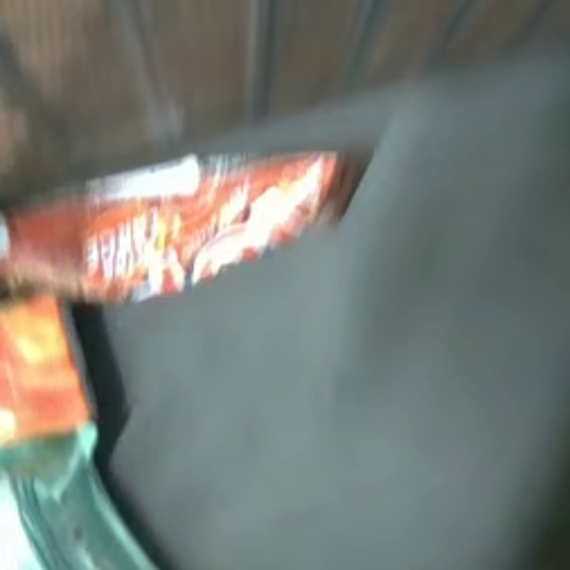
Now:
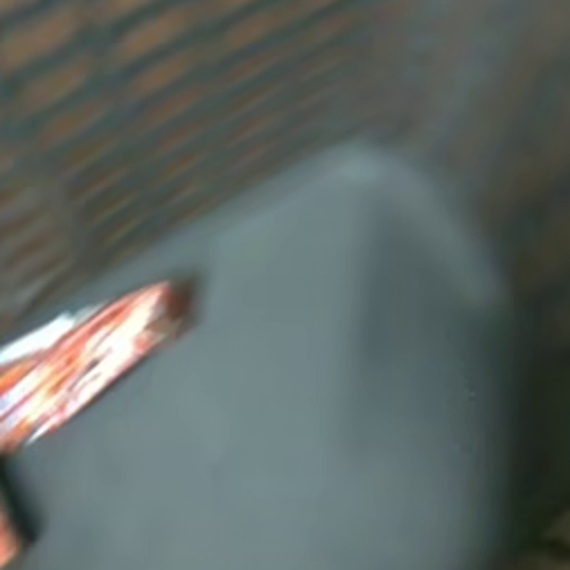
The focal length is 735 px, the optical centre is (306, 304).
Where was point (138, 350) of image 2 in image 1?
[283, 225]
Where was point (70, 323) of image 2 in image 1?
[200, 170]
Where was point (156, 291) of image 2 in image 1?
[319, 161]
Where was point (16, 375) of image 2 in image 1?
[128, 215]
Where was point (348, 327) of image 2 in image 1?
[522, 265]
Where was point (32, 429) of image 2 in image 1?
[141, 285]
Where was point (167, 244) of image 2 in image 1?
[343, 105]
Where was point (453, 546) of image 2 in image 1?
[567, 542]
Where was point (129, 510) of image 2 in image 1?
[223, 404]
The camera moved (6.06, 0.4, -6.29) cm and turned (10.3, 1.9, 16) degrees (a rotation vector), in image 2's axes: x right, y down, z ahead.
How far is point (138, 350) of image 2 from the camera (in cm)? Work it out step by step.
Match in image 1: (283, 225)
Lens distortion: small
Without the rotation = (283, 225) rotated by (-10.3, -1.9, -16) degrees = (256, 369)
Parallax in x = 256 - 138 = 118 px
Pixels from centre = 256 - 306 = -50 px
Depth = (focal length × move right - pixels from centre × move ahead) / parallax = (735 × 6.06 - (-50) × (-6.29)) / 118 = (4454.1 - 314.5) / 118 = 4139.6 / 118 = 35.1 cm
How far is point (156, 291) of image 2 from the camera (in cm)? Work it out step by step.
Match in image 1: (319, 161)
Lens distortion: small
Without the rotation = (319, 161) rotated by (-10.3, -1.9, -16) degrees = (274, 298)
Parallax in x = 274 - 156 = 118 px
Pixels from centre = 274 - 306 = -32 px
Depth = (focal length × move right - pixels from centre × move ahead) / parallax = (735 × 6.06 - (-32) × (-6.29)) / 118 = (4454.1 - 201.28) / 118 = 4252.82 / 118 = 36.0 cm
